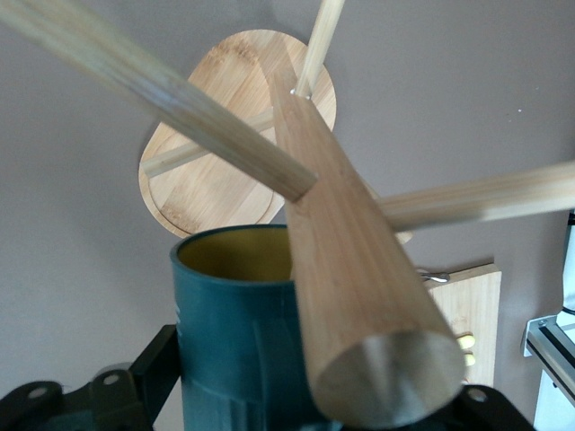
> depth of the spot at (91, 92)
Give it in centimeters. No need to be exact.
It's 29 cm away.
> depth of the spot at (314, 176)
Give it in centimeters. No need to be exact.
It's 9 cm away.
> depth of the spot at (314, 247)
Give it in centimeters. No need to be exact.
It's 7 cm away.
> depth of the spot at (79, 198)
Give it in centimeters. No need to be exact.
It's 34 cm away.
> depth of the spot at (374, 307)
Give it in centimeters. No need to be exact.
It's 5 cm away.
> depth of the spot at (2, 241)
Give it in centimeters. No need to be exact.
It's 36 cm away.
